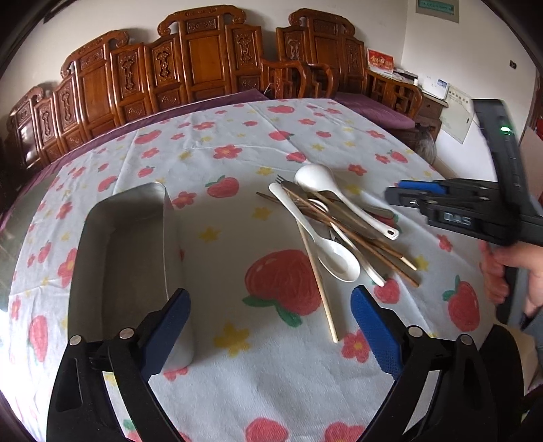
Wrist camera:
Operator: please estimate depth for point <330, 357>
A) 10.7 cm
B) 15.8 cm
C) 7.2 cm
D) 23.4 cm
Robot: B
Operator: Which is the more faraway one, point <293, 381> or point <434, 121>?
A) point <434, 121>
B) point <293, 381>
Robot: A
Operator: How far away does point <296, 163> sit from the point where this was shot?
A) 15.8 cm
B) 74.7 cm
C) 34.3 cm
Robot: C
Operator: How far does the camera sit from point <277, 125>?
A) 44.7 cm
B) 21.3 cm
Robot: A
